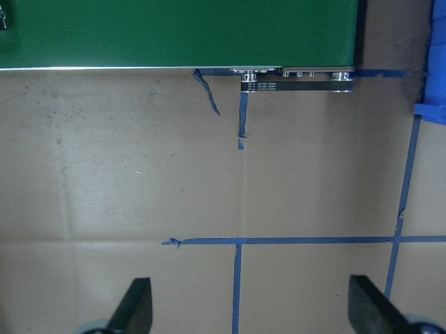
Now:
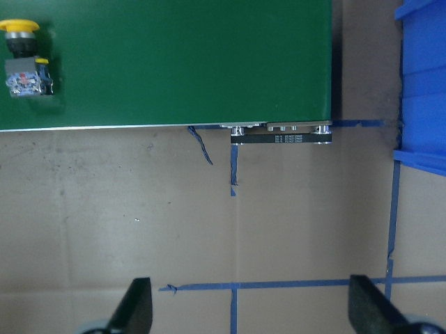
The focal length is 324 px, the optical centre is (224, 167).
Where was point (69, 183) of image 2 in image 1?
[66, 131]
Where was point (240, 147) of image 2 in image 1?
[250, 95]
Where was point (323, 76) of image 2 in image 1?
[347, 15]
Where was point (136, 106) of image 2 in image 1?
[138, 45]
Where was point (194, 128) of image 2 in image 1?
[200, 74]
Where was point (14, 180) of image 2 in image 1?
[7, 127]
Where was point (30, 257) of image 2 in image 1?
[28, 208]
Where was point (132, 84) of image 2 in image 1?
[132, 18]
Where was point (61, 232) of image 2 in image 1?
[60, 183]
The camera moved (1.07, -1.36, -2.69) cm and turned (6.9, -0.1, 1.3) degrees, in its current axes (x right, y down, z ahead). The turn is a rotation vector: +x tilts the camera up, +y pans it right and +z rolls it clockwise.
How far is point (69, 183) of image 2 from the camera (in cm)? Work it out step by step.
Same point in image 1: (66, 131)
Lens distortion: small
With the camera's turn undone = (66, 131) rotated by (-6.9, 0.1, -1.3) degrees = (67, 174)
Parallax in y = 174 − 183 = -9 px, too small to triangulate
Depth by eye ≈ 45.9 cm
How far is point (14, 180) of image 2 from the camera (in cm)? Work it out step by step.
Same point in image 1: (7, 127)
Lens distortion: small
With the camera's turn undone = (7, 127) rotated by (-6.9, 0.1, -1.3) degrees = (9, 171)
Parallax in y = 171 − 180 = -9 px, too small to triangulate
Depth by eye ≈ 45.5 cm
